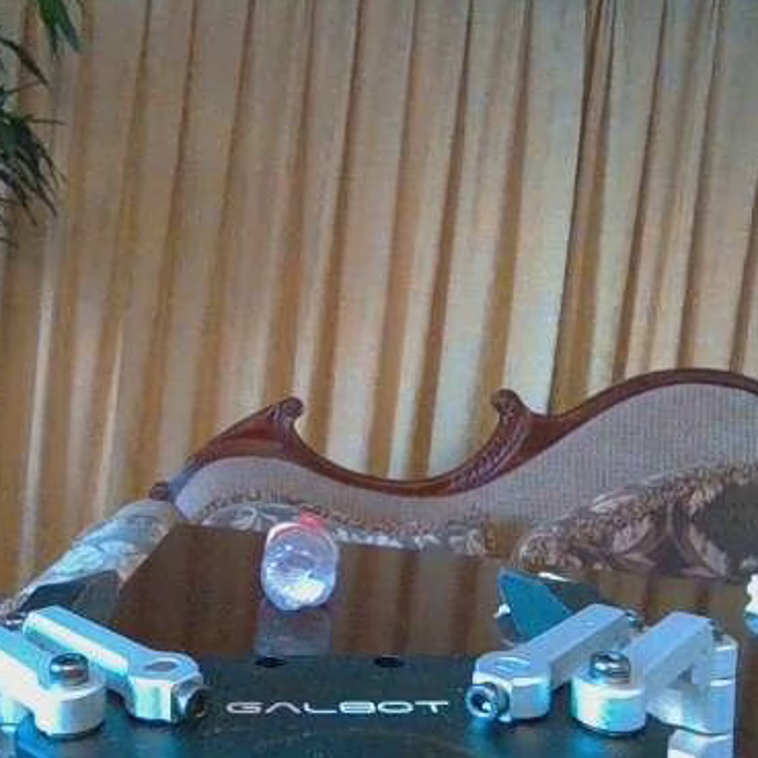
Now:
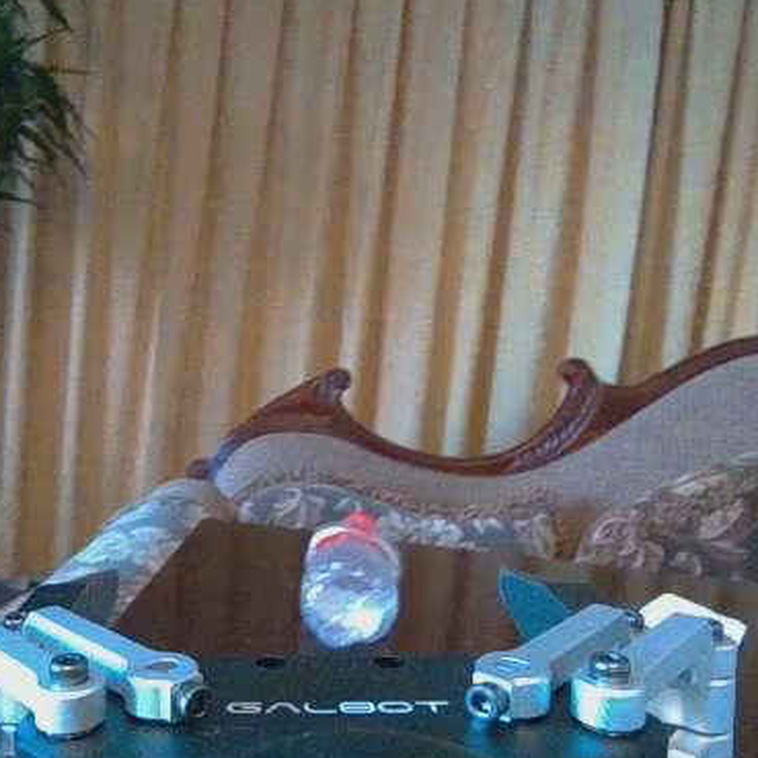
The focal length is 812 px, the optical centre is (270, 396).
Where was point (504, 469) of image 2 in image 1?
[442, 490]
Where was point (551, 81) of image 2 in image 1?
[486, 137]
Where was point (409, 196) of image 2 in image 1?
[357, 238]
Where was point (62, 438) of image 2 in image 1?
[27, 463]
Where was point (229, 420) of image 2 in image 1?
[188, 445]
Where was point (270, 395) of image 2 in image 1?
[227, 422]
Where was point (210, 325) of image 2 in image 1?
[171, 356]
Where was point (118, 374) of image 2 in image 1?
[82, 402]
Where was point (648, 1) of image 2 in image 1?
[571, 68]
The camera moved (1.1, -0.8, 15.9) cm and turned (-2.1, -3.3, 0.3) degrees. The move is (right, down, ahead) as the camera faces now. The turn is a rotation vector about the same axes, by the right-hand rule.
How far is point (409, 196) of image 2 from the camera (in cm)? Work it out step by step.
Same point in image 1: (357, 238)
Lens distortion: small
Without the rotation = (357, 238) rotated by (2.1, 3.3, -0.3) degrees = (405, 205)
Disparity in y = 205 − 196 = 9 px, too small to triangulate
Estimated depth ≈ 243.0 cm
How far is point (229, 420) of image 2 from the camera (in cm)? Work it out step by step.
Same point in image 1: (188, 445)
Lens distortion: small
Without the rotation = (188, 445) rotated by (2.1, 3.3, -0.3) degrees = (235, 415)
Disparity in x = 235 − 229 = 6 px, too small to triangulate
Estimated depth ≈ 254.6 cm
